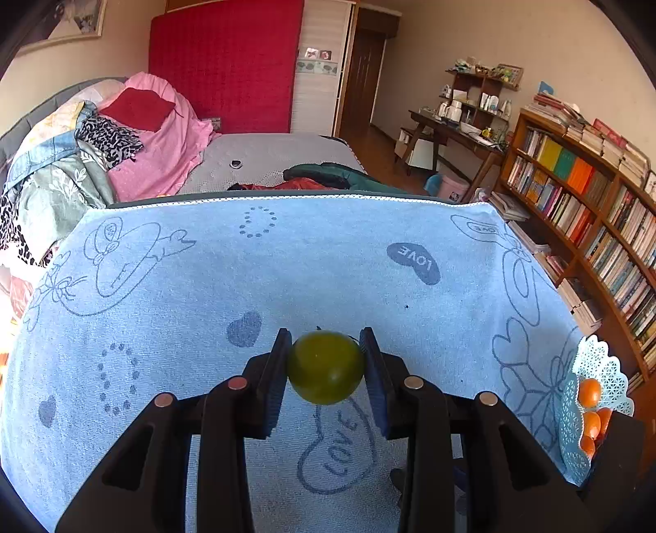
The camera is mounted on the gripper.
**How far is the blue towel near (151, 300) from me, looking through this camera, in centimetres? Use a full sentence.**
Measured from the camera, the blue towel near (151, 300) is 20.7 centimetres away.

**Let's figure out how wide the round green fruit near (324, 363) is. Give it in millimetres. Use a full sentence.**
The span of the round green fruit near (324, 363) from edge to edge is 33 millimetres.

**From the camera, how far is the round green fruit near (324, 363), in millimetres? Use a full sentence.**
From the viewpoint of this photo, the round green fruit near (324, 363) is 99 millimetres away.

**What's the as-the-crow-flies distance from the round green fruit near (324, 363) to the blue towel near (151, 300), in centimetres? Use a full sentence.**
In the real scene, the round green fruit near (324, 363) and the blue towel near (151, 300) are separated by 20.4 centimetres, point to point.

